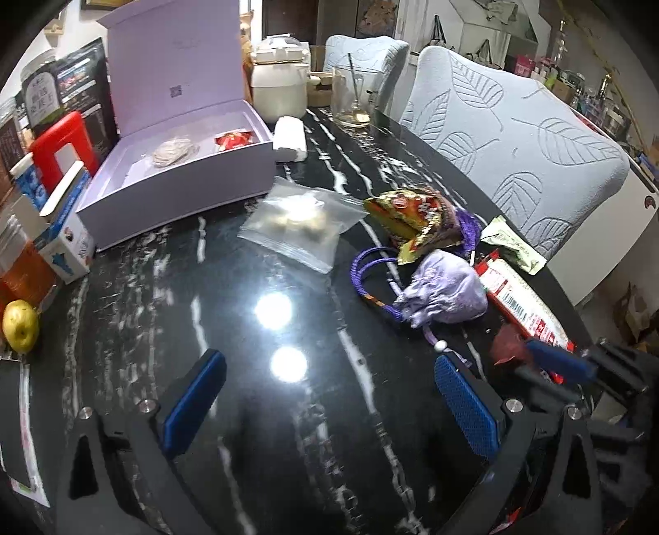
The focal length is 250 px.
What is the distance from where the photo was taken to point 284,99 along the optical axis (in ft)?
1.089

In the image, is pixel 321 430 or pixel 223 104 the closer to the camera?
pixel 321 430

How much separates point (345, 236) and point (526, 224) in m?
0.281

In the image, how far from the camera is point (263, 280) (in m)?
0.184

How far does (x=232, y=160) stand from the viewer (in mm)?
203

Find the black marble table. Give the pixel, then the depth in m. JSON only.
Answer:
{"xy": [247, 411], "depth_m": 0.129}

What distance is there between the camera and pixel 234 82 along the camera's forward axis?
291mm

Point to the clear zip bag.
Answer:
[300, 225]

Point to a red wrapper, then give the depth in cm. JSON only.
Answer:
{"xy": [232, 139], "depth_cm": 26.6}

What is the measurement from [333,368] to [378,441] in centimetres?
5.4

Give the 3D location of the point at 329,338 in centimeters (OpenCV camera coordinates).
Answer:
(0.1, 3.9, 16.1)

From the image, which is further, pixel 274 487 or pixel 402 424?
pixel 402 424

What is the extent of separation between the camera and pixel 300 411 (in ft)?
0.434

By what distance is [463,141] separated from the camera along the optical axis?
0.355m

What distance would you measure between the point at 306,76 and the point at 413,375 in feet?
1.436

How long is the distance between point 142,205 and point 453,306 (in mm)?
277

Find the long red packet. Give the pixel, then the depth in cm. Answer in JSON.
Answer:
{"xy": [522, 304], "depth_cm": 17.2}

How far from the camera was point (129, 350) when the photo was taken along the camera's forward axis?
14.0cm

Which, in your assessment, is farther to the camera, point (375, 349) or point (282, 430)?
point (375, 349)

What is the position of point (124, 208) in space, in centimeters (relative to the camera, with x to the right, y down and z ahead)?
(-19.6, -6.8, 17.8)

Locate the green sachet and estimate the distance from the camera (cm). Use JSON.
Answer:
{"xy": [515, 247], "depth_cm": 20.0}

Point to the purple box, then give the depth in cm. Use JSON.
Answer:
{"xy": [173, 181], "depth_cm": 18.9}

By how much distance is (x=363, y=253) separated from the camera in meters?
0.204
